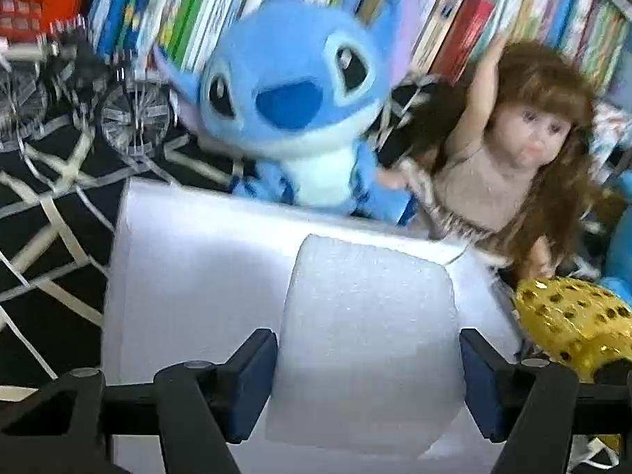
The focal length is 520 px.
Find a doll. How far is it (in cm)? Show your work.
Pixel: (497, 168)
Edges: (419, 107), (589, 188)
Span in pixels = √((589 - 419)² + (188 - 107)²) = 188 px
True span ≈ 18.8 cm
Distance = focal length × true span / span in pixels = 520 × 18.8 / 188 = 52.0 cm
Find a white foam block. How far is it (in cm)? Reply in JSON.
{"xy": [370, 378], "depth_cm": 13.4}
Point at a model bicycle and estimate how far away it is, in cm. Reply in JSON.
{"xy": [127, 109], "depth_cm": 40.5}
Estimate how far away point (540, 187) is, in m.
0.488
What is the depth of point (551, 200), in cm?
48.7
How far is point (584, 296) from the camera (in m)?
0.248
